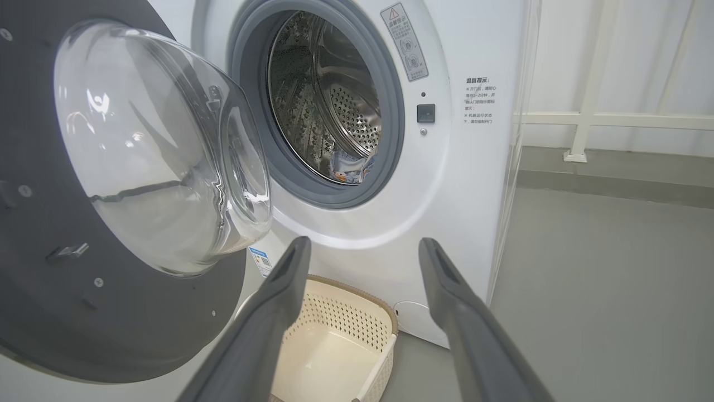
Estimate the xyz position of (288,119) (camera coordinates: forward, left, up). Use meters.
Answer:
(0.605, 0.144, 0.180)

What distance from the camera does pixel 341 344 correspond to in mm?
570

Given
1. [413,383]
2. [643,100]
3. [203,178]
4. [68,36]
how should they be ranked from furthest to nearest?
[643,100] > [413,383] > [203,178] > [68,36]

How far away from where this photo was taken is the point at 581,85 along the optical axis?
82.3cm

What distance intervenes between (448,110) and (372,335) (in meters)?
0.43

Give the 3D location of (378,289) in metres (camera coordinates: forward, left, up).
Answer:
(0.520, -0.047, -0.169)

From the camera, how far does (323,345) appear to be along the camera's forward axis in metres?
0.58

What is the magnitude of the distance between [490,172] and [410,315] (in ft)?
1.05

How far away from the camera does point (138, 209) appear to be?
0.25m

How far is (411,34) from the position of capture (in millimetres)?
291

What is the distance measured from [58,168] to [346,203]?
35.3 cm

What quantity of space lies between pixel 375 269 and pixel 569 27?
92.5 cm

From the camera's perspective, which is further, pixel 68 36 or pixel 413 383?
pixel 413 383

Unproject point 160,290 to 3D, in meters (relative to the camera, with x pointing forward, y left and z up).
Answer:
(0.260, 0.186, -0.087)

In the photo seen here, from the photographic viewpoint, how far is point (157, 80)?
28.1 cm

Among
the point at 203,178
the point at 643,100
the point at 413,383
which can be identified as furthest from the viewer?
the point at 643,100

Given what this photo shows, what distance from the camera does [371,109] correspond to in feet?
2.26

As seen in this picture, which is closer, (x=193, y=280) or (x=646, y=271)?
(x=193, y=280)

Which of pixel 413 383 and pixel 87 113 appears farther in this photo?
pixel 413 383

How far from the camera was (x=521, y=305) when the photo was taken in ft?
1.84

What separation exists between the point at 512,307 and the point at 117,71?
724 mm

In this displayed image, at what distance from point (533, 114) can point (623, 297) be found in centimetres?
60.2

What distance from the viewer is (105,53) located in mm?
242
